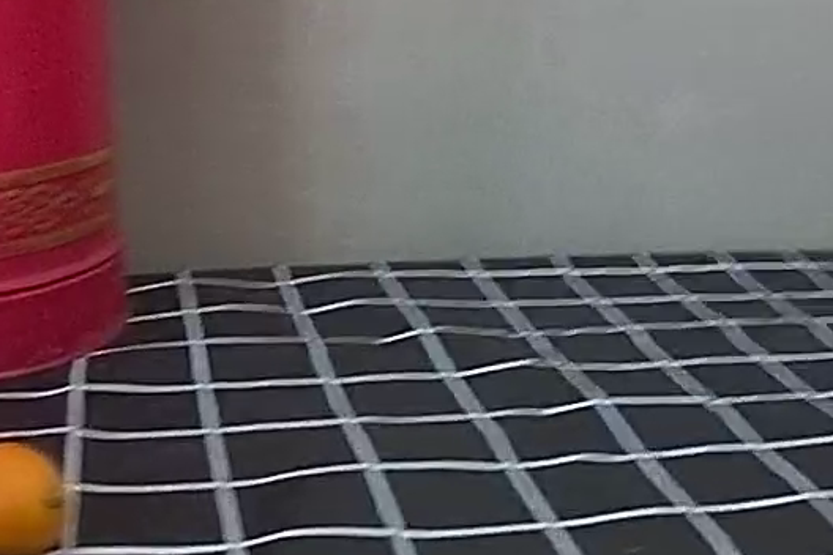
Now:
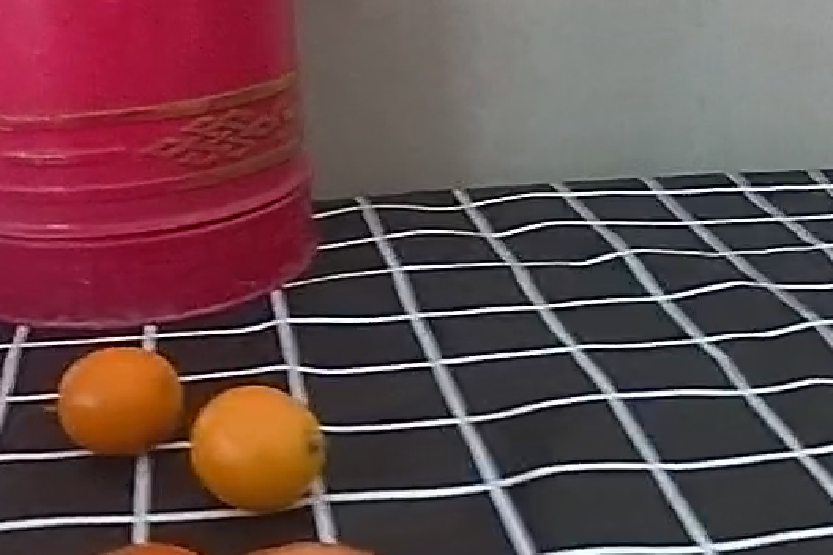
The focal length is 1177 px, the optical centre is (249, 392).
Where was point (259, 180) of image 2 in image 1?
[66, 252]
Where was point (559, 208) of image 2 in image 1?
[372, 288]
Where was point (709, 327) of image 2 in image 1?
[488, 403]
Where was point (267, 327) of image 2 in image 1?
[60, 392]
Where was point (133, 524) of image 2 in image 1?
out of view
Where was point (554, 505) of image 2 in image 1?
out of view
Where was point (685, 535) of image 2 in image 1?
out of view
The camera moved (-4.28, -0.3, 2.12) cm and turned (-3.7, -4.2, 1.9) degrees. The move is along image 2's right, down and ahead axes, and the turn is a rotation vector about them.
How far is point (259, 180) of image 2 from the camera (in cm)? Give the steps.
Match in image 1: (66, 252)
Lens distortion: small
Corrected for the turn = (66, 252) rotated by (3.7, 4.2, -1.9) degrees = (146, 181)
Disparity in x = 146 − 259 = -113 px
Pixels from centre = 146 − 249 = -103 px
Depth = (focal length × move right − pixels from centre × move ahead) ÷ disparity = (1177 × (-4.28) − (-103) × 2.12) ÷ (-113) = (-5037.56 − (-218.36)) ÷ (-113) = -4819.2 ÷ (-113) = 42.6 cm
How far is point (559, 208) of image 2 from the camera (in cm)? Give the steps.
Match in image 1: (372, 288)
Lens distortion: too large to triangulate
Depth by eye ≈ 49.5 cm
